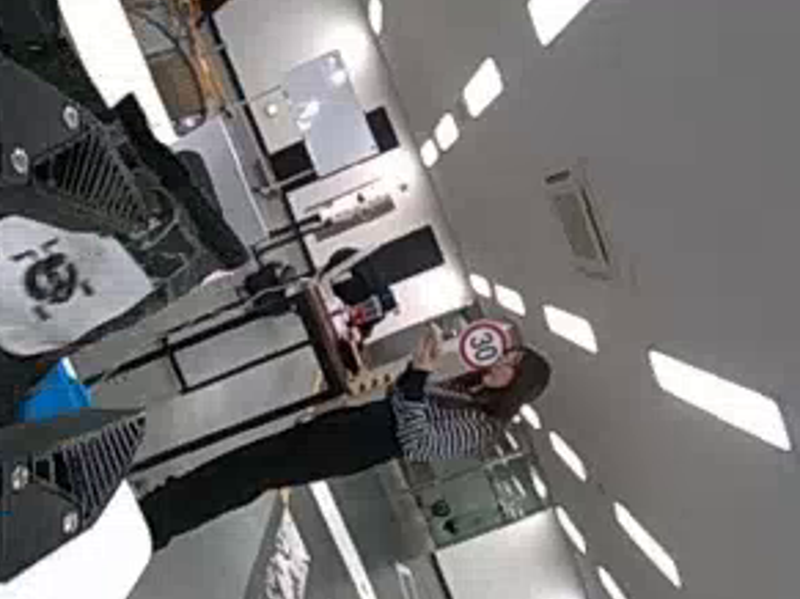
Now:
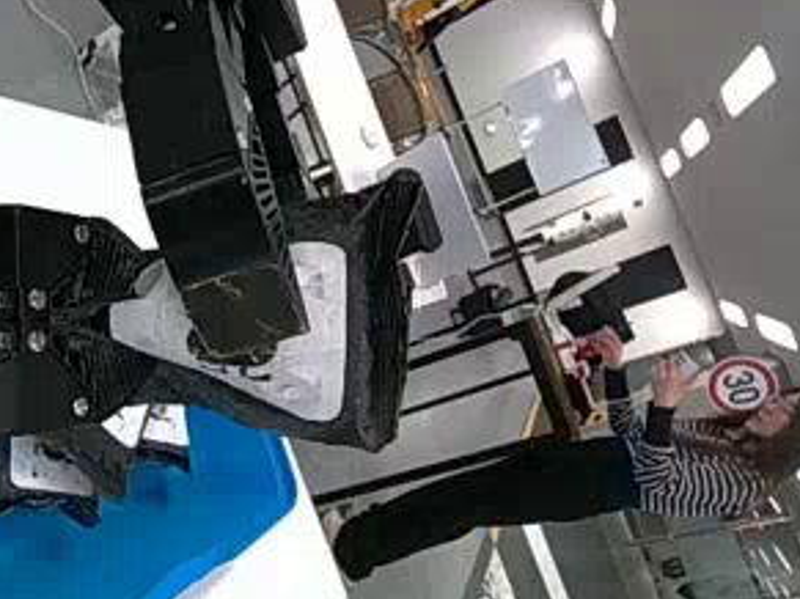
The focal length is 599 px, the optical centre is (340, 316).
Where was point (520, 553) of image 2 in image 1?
[309, 509]
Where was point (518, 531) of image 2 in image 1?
[305, 490]
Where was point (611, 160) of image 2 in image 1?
[380, 147]
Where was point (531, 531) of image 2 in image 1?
[318, 488]
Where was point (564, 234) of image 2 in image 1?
[341, 215]
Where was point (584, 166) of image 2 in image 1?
[356, 151]
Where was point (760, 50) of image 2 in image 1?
[490, 62]
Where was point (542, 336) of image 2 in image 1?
[318, 306]
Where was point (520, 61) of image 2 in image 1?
[298, 47]
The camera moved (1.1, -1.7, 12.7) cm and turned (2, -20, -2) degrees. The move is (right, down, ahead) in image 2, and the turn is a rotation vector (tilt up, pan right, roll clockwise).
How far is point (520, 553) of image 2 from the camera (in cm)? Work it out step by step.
In image 1: (309, 509)
Lens distortion: small
Corrected for the turn = (309, 509) rotated by (-2, 20, 2) degrees = (517, 544)
Shift in y = 544 - 553 = -9 px, too small to triangulate
Depth by eye: about 417.7 cm
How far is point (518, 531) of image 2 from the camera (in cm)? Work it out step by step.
In image 1: (305, 490)
Lens distortion: small
Corrected for the turn = (305, 490) rotated by (-2, 20, 2) degrees = (513, 523)
Shift in y = 523 - 531 = -8 px, too small to triangulate
Depth by eye: about 427.6 cm
